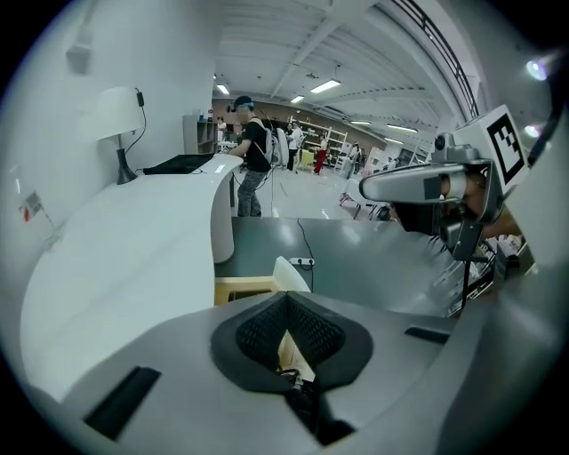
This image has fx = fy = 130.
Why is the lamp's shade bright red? It isn't; the shade is white
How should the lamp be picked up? By its base, not the shade
What distance separates point column 357, row 232 from the camera? About 1.71 meters.
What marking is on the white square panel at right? A black and white blocky marker
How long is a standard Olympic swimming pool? 50 metres
I'd like to know the distance between point column 346, row 131 and the point at column 243, row 285. About 6.90 meters.
